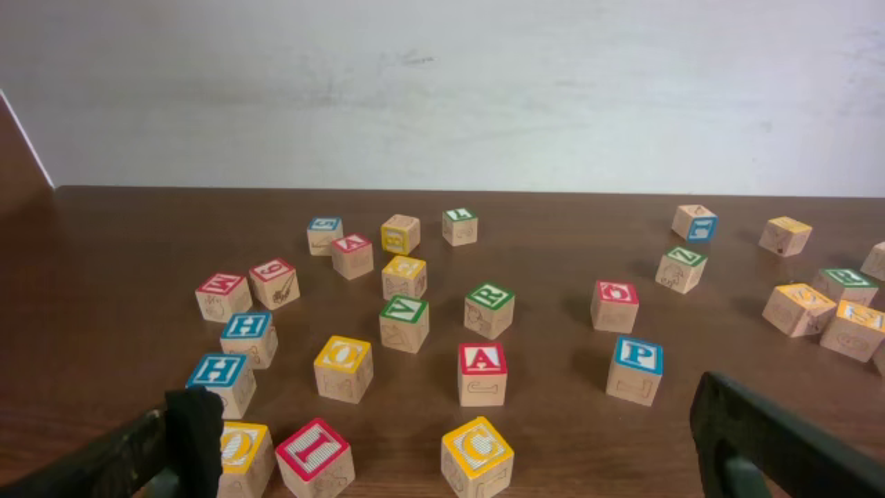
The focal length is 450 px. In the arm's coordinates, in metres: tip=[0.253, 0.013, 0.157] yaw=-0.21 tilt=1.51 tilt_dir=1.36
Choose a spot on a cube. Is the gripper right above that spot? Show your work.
Cube: pixel (638, 360)
Where the gripper would land: below the picture
Gap right in the picture: about 0.135 m
Gap up in the picture: about 0.160 m
Picture right, in the arm's axes = (cos(yaw), sin(yaw)) = (cos(-0.21), sin(-0.21)) = (0.978, -0.208)
Picture up, in the arm's axes = (-sin(yaw), cos(yaw)) = (0.208, 0.978)
Move = gap right * picture right + gap up * picture up = 0.135 * (0.978, -0.208) + 0.160 * (0.208, 0.978) = (0.165, 0.128) m
Goal = tip + move = (0.253, 0.013) + (0.165, 0.128) = (0.418, 0.141) m
Distance to move = sqrt(0.165^2 + 0.128^2) = 0.209 m
Lined up (within 0.02 m)? 0.209 >= 0.02, so no
